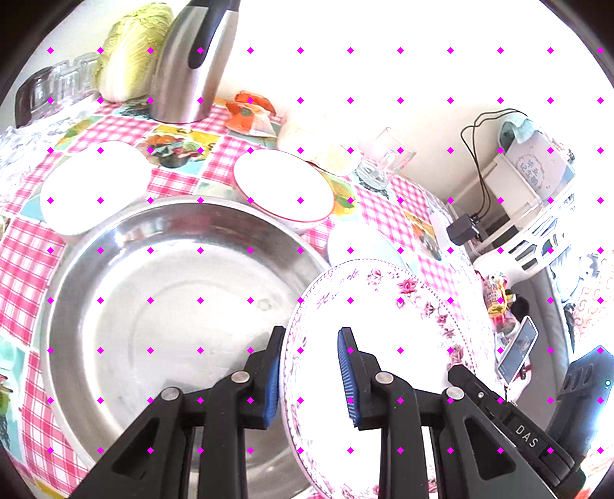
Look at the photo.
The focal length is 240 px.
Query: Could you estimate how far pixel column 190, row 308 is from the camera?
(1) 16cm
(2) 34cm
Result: (1) 16cm
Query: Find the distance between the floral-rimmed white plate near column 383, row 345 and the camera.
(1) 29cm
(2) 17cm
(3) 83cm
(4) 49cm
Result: (2) 17cm
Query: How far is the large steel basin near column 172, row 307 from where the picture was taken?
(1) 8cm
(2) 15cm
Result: (2) 15cm
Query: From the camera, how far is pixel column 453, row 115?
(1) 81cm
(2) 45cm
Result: (2) 45cm
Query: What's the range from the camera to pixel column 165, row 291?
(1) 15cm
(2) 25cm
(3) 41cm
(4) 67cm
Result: (1) 15cm
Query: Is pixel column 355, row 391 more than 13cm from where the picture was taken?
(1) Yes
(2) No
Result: (2) No
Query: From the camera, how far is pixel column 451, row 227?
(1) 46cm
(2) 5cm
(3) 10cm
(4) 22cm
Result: (1) 46cm
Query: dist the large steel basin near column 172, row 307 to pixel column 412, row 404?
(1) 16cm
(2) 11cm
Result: (1) 16cm
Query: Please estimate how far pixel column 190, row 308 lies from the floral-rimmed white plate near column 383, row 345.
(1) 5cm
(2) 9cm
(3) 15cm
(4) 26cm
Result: (3) 15cm
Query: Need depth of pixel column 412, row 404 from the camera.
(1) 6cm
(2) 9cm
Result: (1) 6cm
